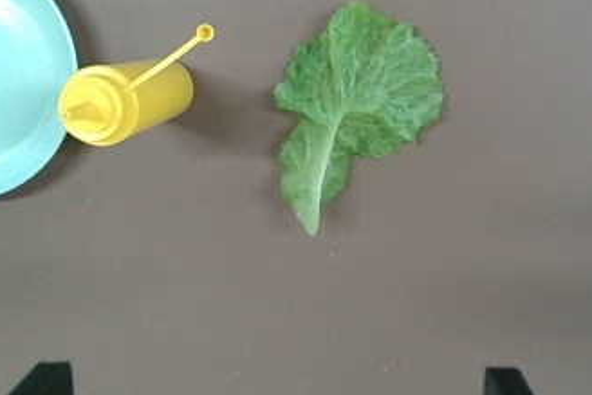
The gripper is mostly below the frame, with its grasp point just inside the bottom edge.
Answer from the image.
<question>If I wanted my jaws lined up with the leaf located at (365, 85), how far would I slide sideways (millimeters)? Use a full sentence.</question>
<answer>In the left-right direction, the leaf located at (365, 85) is displaced from the claw by 40 mm to the right.</answer>
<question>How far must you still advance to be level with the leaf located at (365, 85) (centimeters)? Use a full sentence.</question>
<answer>Only counting the approach direction, the leaf located at (365, 85) is forward of the fingertip plane by 37.0 cm.</answer>
